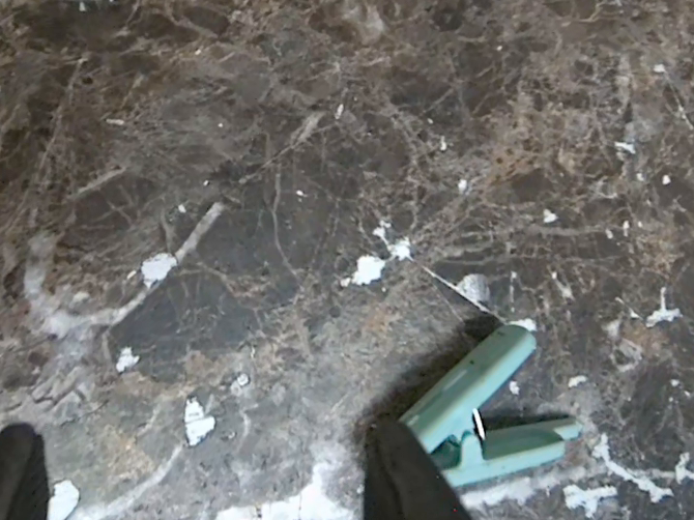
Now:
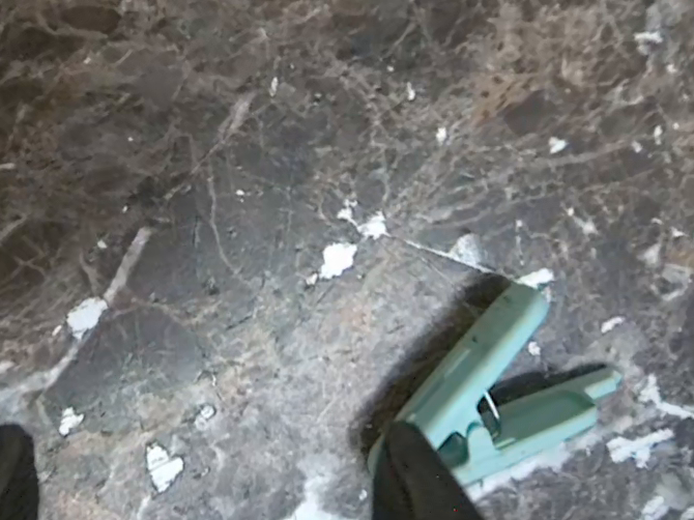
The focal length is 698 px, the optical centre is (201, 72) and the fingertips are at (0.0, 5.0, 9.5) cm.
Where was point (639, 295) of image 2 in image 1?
[600, 361]
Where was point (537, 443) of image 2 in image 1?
[515, 463]
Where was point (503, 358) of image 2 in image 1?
[493, 384]
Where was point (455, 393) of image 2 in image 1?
[452, 403]
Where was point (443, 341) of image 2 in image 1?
[443, 363]
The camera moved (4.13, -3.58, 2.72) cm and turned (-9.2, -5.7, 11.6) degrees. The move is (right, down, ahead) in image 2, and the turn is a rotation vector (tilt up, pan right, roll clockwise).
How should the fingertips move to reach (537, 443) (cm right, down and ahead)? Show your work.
Match in image 1: (515, 463)
Lens distortion: small
With the camera's turn undone = (515, 463) rotated by (9.2, 5.7, -11.6) degrees = (639, 269)
Parallax in y = 269 - 443 = -174 px
Pixels from centre = 269 - 72 = 197 px
Depth = (focal length * move down - pixels from centre * move ahead) / parallax = (698 * (-3.58) - 197 * 2.72) / (-174) = (-2498.84 - 535.84) / (-174) = -3034.68 / (-174) = 17.4 cm
Right of the camera: about 8.4 cm
Down from the camera: about 8.7 cm
Offset = (right, down, depth) - fingertips = (8.4, 8.7, 17.4) - (0.0, 5.0, 9.5) = (8.4, 3.7, 7.9) cm
Is that point where the fingertips would close? no
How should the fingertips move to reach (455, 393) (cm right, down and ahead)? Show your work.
Match in image 1: (452, 403)
Lens distortion: small
With the camera's turn undone = (452, 403) rotated by (9.2, 5.7, -11.6) degrees = (567, 224)
Parallax in y = 224 - 393 = -169 px
Pixels from centre = 224 - 72 = 152 px
Depth = (focal length * move down - pixels from centre * move ahead) / parallax = (698 * (-3.58) - 152 * 2.72) / (-169) = (-2498.84 - 413.44) / (-169) = -2912.28 / (-169) = 17.2 cm
Right of the camera: about 6.3 cm
Down from the camera: about 7.4 cm
Offset = (right, down, depth) - fingertips = (6.3, 7.4, 17.2) - (0.0, 5.0, 9.5) = (6.3, 2.4, 7.7) cm
Is that point where the fingertips would close? no
